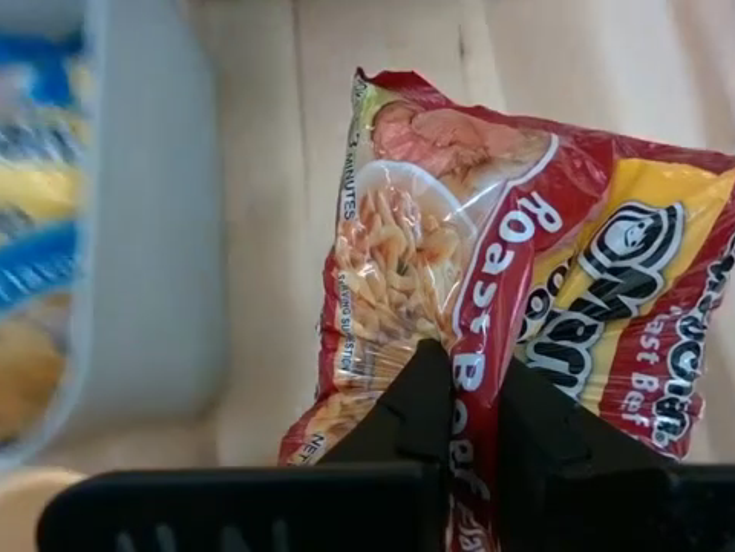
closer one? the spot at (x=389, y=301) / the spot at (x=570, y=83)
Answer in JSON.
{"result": "spot at (x=389, y=301)"}
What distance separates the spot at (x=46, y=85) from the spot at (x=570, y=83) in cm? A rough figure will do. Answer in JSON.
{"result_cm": 21}
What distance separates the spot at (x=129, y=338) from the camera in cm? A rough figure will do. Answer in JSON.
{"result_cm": 15}
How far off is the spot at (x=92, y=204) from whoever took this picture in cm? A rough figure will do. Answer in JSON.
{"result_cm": 14}
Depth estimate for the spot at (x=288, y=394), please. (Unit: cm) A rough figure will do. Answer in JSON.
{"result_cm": 20}
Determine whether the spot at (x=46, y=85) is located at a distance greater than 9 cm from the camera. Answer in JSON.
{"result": true}
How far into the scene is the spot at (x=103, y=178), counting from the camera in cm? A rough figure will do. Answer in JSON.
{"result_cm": 15}
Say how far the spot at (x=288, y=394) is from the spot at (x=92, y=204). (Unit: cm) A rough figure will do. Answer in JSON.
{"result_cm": 10}
